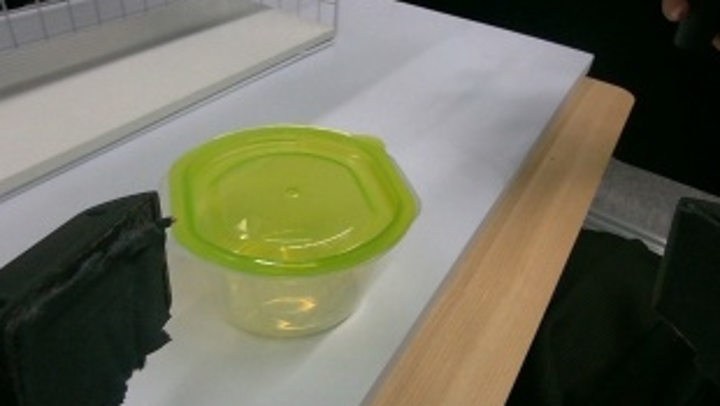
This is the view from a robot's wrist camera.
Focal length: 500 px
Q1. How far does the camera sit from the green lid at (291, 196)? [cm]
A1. 22.3 centimetres.

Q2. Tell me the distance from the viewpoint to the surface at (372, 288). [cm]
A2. 26.1 centimetres.

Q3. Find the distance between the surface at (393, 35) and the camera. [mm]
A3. 542 millimetres.

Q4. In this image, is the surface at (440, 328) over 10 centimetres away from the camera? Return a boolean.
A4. True

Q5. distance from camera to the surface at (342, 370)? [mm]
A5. 222 millimetres.

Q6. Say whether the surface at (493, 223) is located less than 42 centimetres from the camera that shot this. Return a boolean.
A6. True

